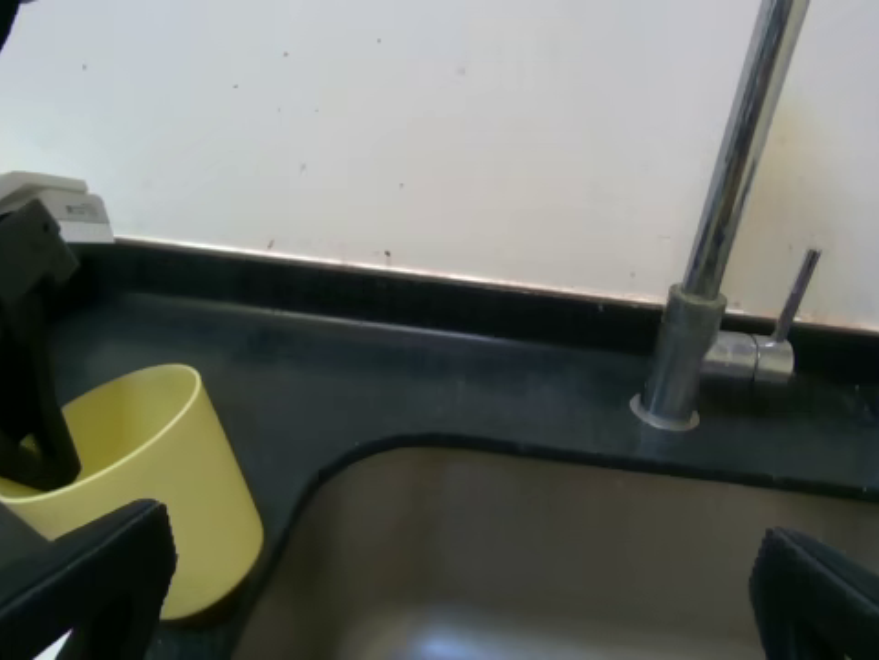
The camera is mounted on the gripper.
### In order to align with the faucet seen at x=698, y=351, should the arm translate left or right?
right

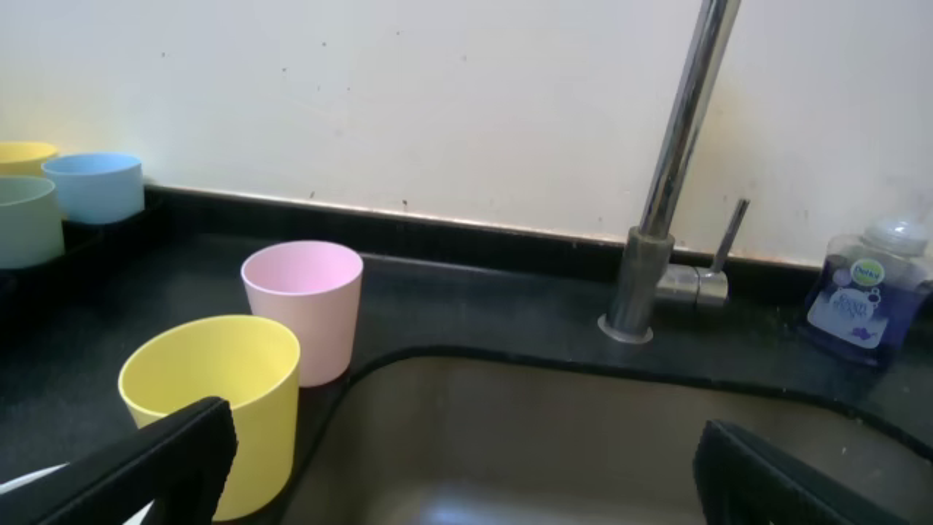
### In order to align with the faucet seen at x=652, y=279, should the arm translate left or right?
right

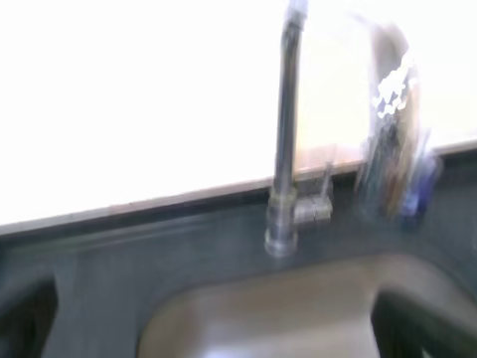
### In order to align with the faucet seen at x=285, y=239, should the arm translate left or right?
right

